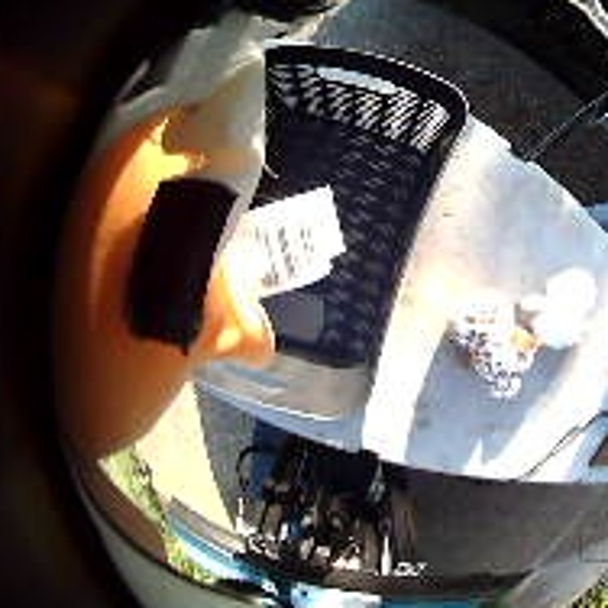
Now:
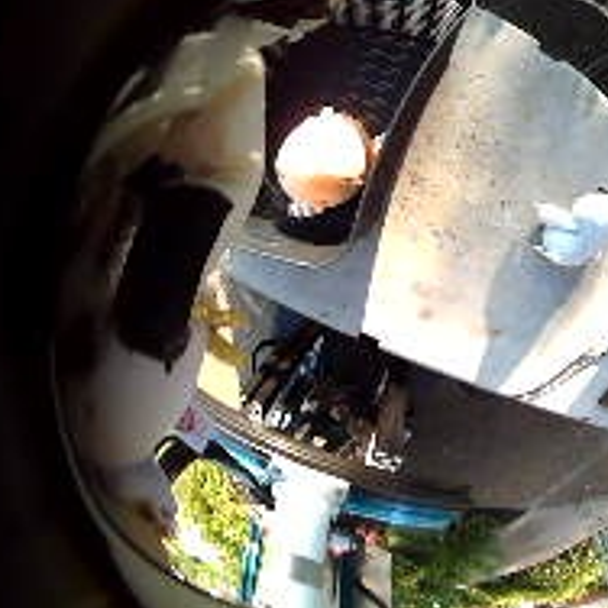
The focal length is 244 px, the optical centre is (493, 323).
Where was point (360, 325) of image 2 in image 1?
[361, 442]
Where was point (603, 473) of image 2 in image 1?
[599, 518]
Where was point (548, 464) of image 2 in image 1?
[543, 523]
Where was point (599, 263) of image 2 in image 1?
[574, 347]
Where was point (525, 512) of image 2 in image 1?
[529, 573]
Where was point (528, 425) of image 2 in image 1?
[518, 491]
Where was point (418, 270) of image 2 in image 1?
[415, 387]
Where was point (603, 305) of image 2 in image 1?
[582, 382]
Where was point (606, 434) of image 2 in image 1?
[597, 485]
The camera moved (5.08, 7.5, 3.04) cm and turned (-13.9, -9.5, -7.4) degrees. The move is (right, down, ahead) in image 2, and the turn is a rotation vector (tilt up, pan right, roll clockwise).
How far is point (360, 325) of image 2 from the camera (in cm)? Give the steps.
Same point in image 1: (361, 442)
Lens distortion: too large to triangulate
Depth by eye ≈ 39.5 cm
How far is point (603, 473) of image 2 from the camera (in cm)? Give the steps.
Same point in image 1: (599, 518)
Lens distortion: too large to triangulate
Depth by eye ≈ 193.2 cm
